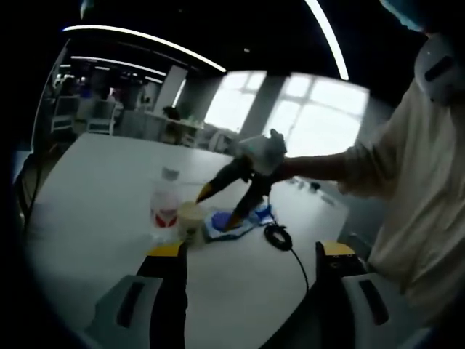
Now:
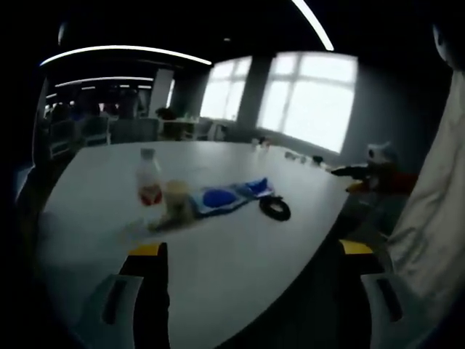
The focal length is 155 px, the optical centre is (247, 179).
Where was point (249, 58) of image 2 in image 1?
[263, 73]
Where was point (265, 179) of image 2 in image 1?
[269, 205]
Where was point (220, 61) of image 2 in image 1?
[234, 70]
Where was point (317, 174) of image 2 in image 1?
[317, 204]
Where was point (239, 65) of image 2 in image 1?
[252, 77]
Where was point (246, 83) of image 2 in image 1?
[256, 97]
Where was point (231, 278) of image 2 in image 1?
[241, 306]
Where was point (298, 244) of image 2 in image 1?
[298, 276]
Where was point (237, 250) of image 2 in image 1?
[246, 279]
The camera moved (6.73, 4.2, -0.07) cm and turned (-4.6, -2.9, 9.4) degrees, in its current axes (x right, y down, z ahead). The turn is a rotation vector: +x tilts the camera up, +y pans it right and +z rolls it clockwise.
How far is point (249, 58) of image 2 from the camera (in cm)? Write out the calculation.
In image 1: (263, 73)
Lens distortion: too large to triangulate
Depth: about 287.7 cm
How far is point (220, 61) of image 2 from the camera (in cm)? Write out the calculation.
In image 1: (234, 70)
Lens distortion: too large to triangulate
Depth: about 350.4 cm
